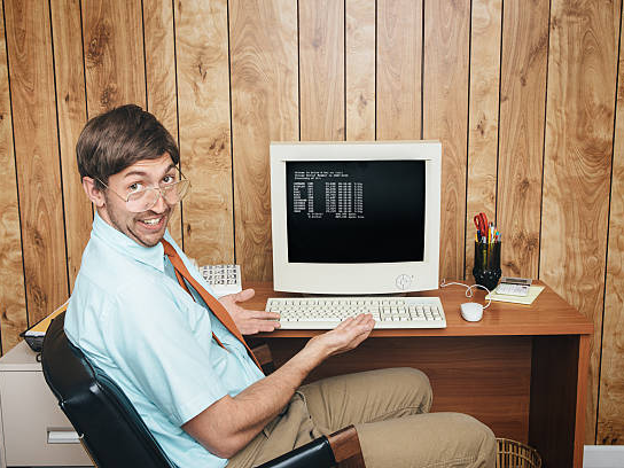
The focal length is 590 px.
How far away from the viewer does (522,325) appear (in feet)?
5.66

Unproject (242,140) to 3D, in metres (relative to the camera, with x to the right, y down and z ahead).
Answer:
(-0.26, -0.35, 2.19)

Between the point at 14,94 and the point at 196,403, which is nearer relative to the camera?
the point at 196,403

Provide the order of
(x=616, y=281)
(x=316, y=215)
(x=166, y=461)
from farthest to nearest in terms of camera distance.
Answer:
(x=616, y=281) → (x=316, y=215) → (x=166, y=461)

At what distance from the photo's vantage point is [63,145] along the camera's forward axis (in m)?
2.21

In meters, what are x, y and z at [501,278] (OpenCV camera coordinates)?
(0.69, 0.16, 2.15)

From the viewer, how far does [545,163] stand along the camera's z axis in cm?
217

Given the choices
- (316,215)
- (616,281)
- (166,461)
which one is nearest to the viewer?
(166,461)

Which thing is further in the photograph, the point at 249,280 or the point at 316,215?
the point at 249,280

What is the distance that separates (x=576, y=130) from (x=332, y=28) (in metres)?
0.96

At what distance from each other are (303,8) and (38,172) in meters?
1.16

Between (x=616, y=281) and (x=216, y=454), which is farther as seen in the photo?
(x=616, y=281)

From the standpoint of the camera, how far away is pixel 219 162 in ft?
7.23

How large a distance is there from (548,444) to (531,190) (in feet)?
2.95

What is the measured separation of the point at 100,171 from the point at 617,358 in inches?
79.4

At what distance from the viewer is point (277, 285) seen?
1.96 metres

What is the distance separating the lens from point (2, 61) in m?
2.16

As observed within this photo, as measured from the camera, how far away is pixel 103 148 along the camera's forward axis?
123cm

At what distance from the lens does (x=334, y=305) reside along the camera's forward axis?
183cm

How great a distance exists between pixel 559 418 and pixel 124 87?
6.23ft

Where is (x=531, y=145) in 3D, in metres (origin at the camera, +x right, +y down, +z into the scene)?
(0.80, -0.33, 2.16)

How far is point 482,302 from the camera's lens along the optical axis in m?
1.93

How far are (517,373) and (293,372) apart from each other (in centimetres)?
118
